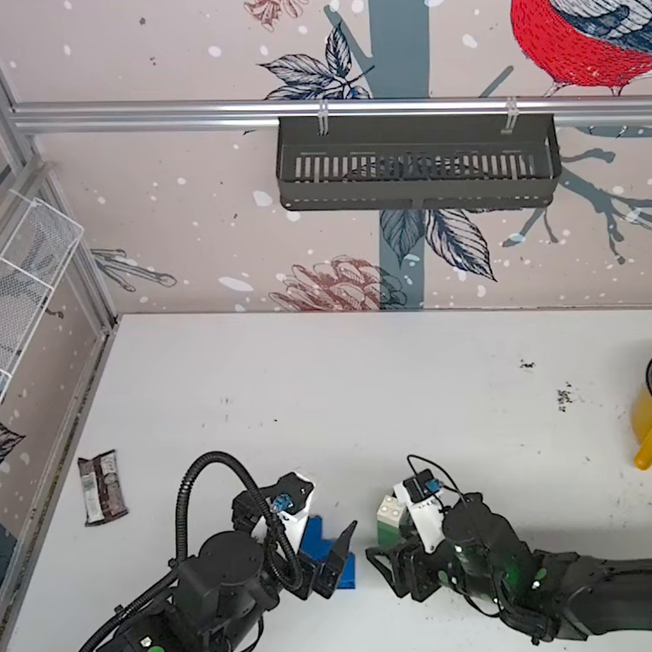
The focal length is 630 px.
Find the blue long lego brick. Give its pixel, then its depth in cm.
(348, 580), 87.0 cm
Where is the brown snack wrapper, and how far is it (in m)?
(104, 497), 0.968 m
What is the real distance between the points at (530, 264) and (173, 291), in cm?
68.7
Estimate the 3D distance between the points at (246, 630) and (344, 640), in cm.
27.7
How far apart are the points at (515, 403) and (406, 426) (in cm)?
19.6
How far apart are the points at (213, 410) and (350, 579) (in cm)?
39.2
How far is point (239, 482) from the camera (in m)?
0.595
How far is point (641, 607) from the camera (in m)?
0.547
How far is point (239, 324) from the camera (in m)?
1.264
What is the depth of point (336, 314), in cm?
126.3
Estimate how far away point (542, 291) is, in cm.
124.6
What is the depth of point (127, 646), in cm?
55.5
